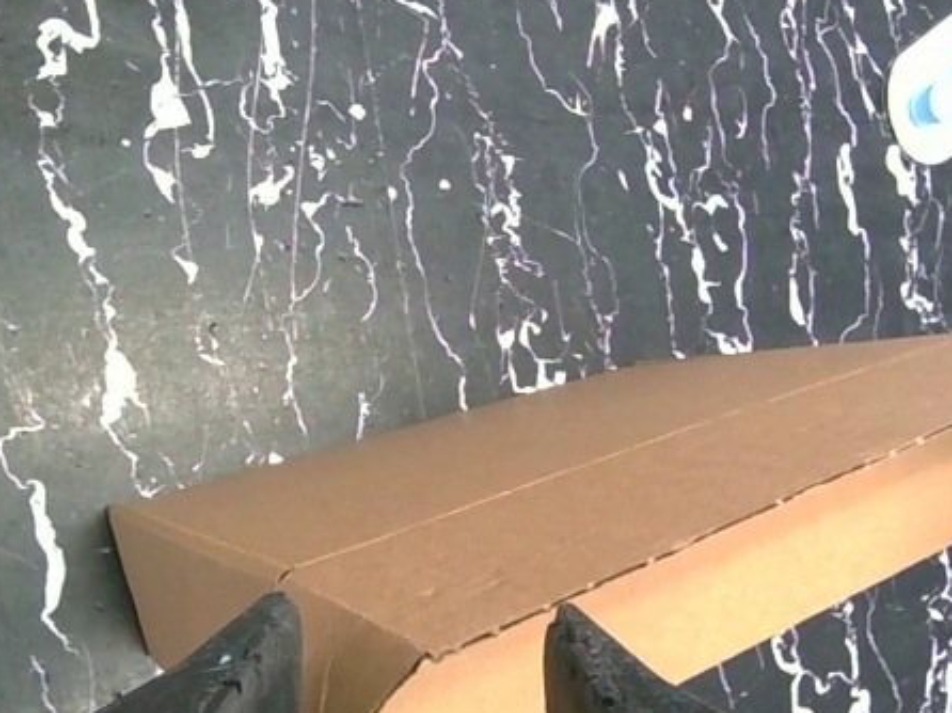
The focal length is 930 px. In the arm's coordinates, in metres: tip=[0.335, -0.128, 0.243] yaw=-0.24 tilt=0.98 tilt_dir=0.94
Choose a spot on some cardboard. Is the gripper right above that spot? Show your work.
Cardboard: pixel (703, 494)
Going straight down, the gripper lands at: (210, 556)
Gap right in the picture ≈ 0.088 m
Gap up in the picture ≈ 0.018 m
Picture right, in the arm's axes = (cos(yaw), sin(yaw)) = (cos(-0.24), sin(-0.24)) = (0.971, -0.238)
Picture up, in the arm's axes = (-sin(yaw), cos(yaw)) = (0.238, 0.971)
Move = gap right * picture right + gap up * picture up = 0.088 * (0.971, -0.238) + 0.018 * (0.238, 0.971) = (0.090, -0.003) m
Goal = tip + move = (0.335, -0.128) + (0.090, -0.003) = (0.425, -0.131) m
Distance to move = sqrt(0.090^2 + (-0.003)^2) = 0.090 m
Lined up (within 0.02 m)? 0.090 >= 0.02, so no
